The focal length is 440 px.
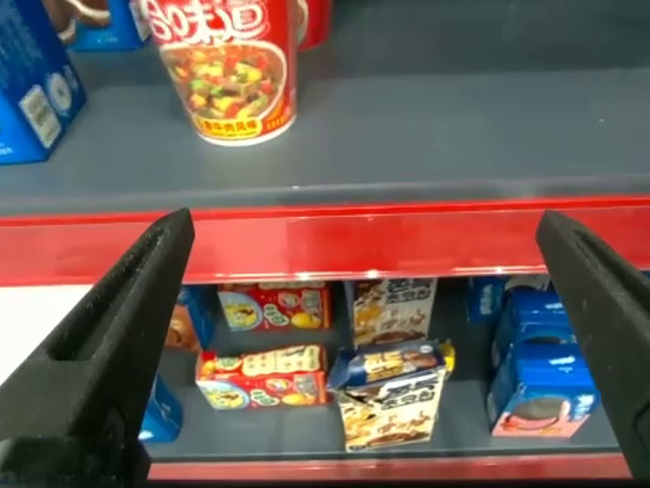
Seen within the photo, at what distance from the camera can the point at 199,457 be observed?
1.676 feet

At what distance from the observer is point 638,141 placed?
23.3 cm

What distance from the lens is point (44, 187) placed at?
0.23 meters

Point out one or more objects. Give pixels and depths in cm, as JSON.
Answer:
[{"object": "red noodle cup", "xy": [229, 68], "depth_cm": 21.6}]

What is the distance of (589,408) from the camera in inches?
17.53

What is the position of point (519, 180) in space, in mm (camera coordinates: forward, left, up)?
(213, -94, 31)

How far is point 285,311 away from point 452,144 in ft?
1.31

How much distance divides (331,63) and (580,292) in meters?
0.26

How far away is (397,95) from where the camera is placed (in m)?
0.28

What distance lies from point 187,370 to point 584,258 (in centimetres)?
56.0

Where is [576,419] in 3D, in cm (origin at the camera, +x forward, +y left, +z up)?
(46.5, -26.9, -18.8)

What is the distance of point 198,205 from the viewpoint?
221 millimetres

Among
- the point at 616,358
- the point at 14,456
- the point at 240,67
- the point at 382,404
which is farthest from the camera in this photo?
the point at 382,404

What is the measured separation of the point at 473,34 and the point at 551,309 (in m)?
0.30

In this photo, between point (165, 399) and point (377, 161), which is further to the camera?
point (165, 399)

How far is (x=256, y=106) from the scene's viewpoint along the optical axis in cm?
23.6

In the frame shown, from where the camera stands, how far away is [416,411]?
0.46m

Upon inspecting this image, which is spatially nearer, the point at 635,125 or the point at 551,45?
the point at 635,125
